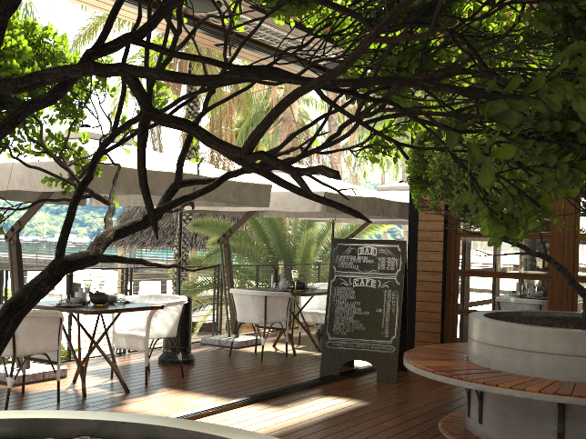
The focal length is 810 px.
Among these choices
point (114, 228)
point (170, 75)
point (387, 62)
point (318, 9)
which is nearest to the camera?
point (170, 75)

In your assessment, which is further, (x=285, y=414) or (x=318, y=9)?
(x=285, y=414)

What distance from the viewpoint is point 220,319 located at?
34.9 feet

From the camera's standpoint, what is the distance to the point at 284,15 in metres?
2.41

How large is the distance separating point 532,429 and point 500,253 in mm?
4033

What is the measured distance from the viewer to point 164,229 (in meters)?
25.6

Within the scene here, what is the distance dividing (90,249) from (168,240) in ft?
77.3

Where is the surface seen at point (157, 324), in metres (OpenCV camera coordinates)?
(-1.25, 0.97, 7.37)

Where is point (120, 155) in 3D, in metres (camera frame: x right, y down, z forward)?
(-1.34, -0.50, 6.24)

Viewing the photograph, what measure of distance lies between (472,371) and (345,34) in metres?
3.76

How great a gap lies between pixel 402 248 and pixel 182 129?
24.7ft

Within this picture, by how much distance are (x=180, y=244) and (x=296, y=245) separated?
7.67m

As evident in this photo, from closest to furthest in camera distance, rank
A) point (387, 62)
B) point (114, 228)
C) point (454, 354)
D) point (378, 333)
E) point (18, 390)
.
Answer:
point (114, 228)
point (387, 62)
point (454, 354)
point (18, 390)
point (378, 333)

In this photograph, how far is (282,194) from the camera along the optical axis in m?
8.53

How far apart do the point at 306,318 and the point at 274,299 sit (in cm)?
143

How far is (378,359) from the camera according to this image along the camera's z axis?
26.2 feet

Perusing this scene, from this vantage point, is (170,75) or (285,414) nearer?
(170,75)

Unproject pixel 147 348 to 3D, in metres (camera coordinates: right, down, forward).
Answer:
(-1.32, 1.18, 7.27)

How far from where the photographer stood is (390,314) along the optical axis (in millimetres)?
8075

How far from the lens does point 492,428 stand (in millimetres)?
5593

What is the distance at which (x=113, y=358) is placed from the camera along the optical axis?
23.0ft

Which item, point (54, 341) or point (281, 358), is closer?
point (54, 341)

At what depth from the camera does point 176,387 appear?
7.20 m
